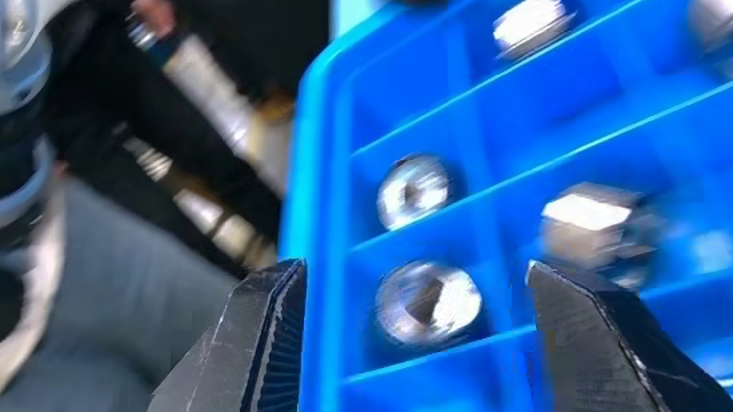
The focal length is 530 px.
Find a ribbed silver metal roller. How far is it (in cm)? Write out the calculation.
Pixel: (429, 300)
Opposite edges: (429, 262), (429, 347)
Size in the image = 347 - 262 = 85 px
Actual size: about 2.8 cm
Distance from the camera = focal length * actual size / size in the image = 530 * 2.8 / 85 = 17.5 cm
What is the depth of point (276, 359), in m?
0.074
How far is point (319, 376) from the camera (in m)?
0.155
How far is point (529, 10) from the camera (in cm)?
19.0
